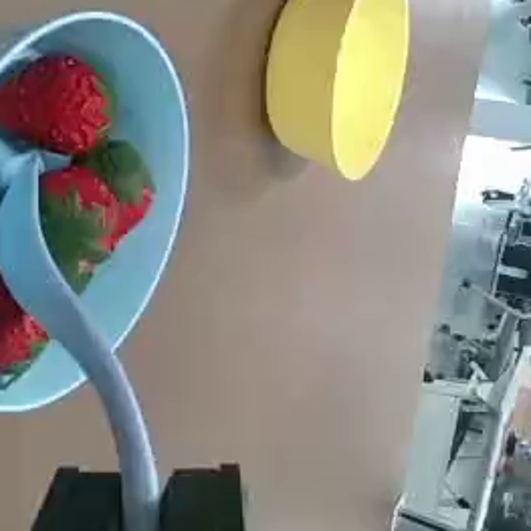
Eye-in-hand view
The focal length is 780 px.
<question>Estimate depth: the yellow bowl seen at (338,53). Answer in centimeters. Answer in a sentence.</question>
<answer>The yellow bowl seen at (338,53) appears at a camera distance of 39.1 centimeters.</answer>
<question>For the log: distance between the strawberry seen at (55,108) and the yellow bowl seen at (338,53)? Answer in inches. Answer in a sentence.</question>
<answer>The actual distance between the strawberry seen at (55,108) and the yellow bowl seen at (338,53) is close to 7.9 inches.</answer>
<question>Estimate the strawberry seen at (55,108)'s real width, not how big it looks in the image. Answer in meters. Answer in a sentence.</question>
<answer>Measured across, the strawberry seen at (55,108) comes to 0.033 meters.</answer>
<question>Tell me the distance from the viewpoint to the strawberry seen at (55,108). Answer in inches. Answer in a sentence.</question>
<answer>The z-distance from the camera to the strawberry seen at (55,108) is 9.3 inches.</answer>
